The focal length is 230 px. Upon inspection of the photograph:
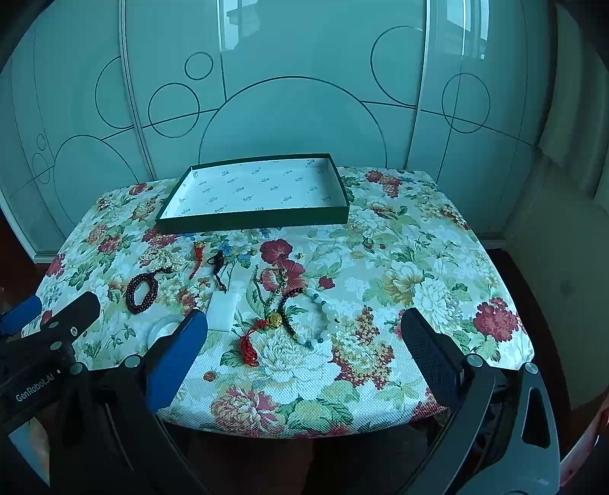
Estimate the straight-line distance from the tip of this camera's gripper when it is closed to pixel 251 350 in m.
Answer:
0.132

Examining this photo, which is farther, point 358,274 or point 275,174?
point 275,174

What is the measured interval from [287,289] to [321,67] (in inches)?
18.38

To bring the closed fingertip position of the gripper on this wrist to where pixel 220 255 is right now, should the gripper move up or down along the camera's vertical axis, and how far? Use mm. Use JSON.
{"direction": "up", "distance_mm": 22}

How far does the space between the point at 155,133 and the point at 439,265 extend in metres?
0.703

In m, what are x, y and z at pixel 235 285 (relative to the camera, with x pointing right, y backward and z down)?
(-0.091, -0.297, 0.052)

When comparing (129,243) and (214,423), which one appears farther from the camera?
(129,243)

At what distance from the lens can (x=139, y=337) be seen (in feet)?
0.760

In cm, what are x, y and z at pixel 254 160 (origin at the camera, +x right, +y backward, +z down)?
(-11.4, -50.3, -19.5)

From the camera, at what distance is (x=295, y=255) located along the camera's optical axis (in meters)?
0.336

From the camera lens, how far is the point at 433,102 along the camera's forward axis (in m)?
0.476

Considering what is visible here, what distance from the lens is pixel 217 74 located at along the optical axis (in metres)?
0.400

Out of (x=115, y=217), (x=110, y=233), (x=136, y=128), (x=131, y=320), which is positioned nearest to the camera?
(x=131, y=320)

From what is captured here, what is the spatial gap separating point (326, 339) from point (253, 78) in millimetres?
525

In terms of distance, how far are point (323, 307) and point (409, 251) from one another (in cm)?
17.2

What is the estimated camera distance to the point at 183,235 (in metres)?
0.370

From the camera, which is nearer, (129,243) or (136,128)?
(129,243)

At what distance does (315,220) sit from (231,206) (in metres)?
0.165

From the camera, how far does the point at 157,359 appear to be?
6.6cm

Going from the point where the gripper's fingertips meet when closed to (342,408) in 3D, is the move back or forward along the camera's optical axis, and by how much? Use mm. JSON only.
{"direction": "forward", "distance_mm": 58}

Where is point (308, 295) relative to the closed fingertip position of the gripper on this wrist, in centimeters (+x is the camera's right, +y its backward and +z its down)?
(0.4, -15.7, 2.4)

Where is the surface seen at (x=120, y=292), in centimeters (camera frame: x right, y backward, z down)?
(-28.9, -27.9, 7.3)

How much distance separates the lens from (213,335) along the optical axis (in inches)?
9.67

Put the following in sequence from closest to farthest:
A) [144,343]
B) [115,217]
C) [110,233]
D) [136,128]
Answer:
[144,343], [110,233], [115,217], [136,128]

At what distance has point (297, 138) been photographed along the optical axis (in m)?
0.529

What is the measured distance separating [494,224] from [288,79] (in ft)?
3.276

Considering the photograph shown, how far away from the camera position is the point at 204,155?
542 millimetres
